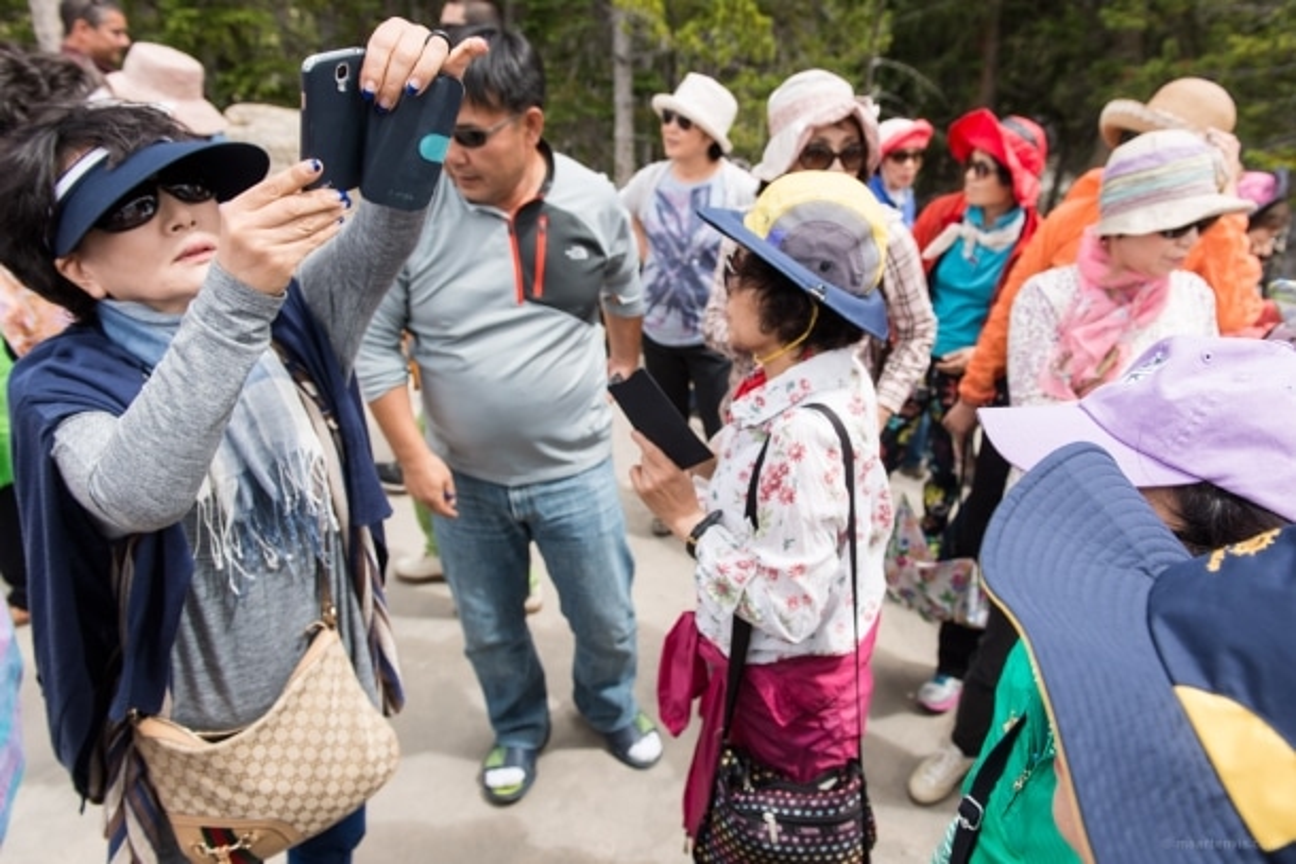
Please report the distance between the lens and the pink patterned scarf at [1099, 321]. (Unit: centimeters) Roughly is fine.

Roughly 181 centimeters from the viewpoint.

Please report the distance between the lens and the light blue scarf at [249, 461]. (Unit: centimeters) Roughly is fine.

Roughly 119 centimeters from the viewpoint.

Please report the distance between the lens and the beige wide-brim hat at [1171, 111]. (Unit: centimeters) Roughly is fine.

Roughly 245 centimeters from the viewpoint.

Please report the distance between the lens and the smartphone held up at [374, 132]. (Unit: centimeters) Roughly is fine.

Roughly 110 centimeters from the viewpoint.

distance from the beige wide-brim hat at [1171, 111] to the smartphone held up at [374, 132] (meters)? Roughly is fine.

Close to 2.15 meters.

